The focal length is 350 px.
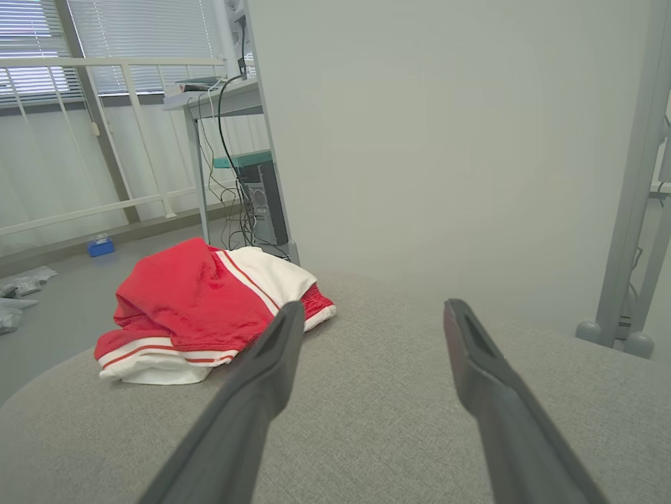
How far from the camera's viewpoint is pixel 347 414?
0.278 metres

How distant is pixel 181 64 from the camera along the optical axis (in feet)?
5.930

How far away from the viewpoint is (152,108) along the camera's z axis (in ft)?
6.165

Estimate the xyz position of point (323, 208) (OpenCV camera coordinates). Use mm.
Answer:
(-35, -129, 1020)

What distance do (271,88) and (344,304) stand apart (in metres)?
0.796

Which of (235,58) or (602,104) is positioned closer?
(602,104)

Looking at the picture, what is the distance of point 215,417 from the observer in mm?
67

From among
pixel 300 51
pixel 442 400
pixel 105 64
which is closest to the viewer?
pixel 442 400

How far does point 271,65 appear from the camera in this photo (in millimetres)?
976

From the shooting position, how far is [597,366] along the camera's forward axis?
295mm

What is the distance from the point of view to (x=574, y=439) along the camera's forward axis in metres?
0.221

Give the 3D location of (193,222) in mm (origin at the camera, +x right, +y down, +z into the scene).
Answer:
(-824, -175, 2094)

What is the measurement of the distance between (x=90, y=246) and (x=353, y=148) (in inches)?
65.92

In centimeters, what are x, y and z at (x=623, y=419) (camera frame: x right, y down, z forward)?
(21.4, 12.5, 23.1)

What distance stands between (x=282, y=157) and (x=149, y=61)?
3.985 ft

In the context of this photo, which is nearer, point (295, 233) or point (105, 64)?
point (295, 233)

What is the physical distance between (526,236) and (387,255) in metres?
0.360

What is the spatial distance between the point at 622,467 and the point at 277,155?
1027mm

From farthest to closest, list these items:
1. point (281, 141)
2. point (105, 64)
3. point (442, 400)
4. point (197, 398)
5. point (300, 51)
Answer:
point (105, 64) > point (281, 141) > point (300, 51) > point (197, 398) > point (442, 400)

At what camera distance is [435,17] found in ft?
1.919

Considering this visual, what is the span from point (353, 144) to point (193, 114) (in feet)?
2.815

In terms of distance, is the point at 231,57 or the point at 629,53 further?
the point at 231,57

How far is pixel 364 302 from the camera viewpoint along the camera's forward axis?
46.7cm
